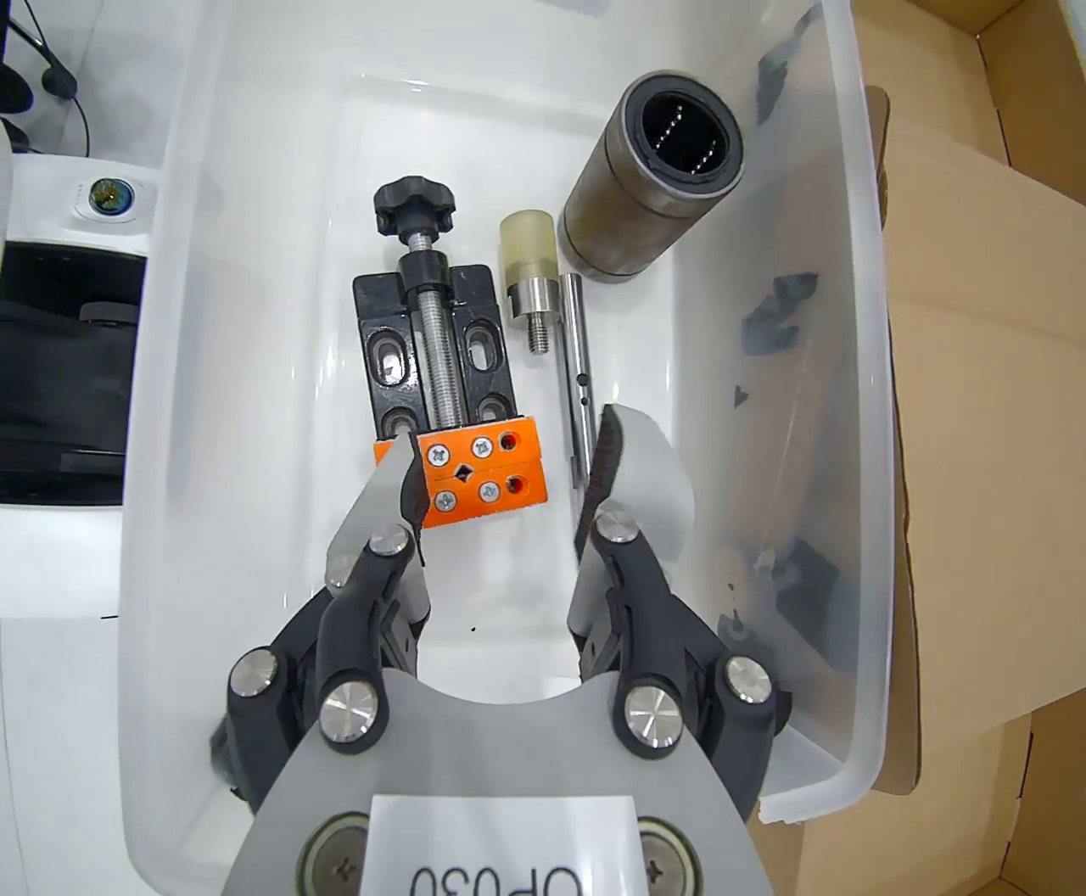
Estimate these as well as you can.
width of the dark cylindrical bearing: 1.9 in
proximity winner the dark cylindrical bearing vs the cream-capped steel stud: the dark cylindrical bearing
Euclidean the cream-capped steel stud seen at x=530, y=272–the black metal mini vise seen at x=441, y=357: 2.3 in
real distance the dark cylindrical bearing seen at x=653, y=179 to the slim steel rod seen at x=577, y=365: 3.2 in
